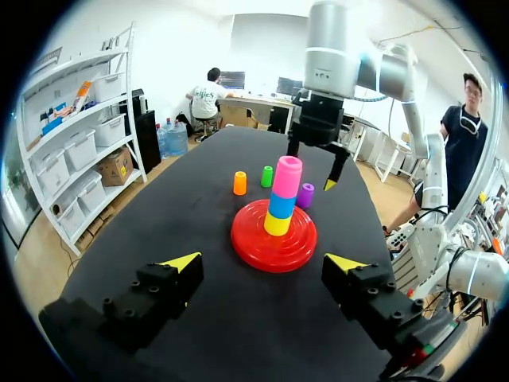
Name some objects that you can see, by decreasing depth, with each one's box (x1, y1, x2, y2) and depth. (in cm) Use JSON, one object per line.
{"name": "computer monitor", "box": [219, 72, 246, 90], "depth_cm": 258.2}
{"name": "computer monitor", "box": [277, 77, 303, 96], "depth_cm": 245.6}
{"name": "large water bottle", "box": [167, 118, 188, 156], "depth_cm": 183.5}
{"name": "large water bottle", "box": [156, 123, 169, 159], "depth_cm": 173.4}
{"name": "green cup", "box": [261, 166, 274, 188], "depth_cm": 45.3}
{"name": "orange cup", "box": [233, 171, 247, 196], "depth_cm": 40.3}
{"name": "red round plate", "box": [231, 199, 317, 273], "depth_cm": 27.5}
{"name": "pink cup", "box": [272, 156, 302, 198], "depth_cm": 22.7}

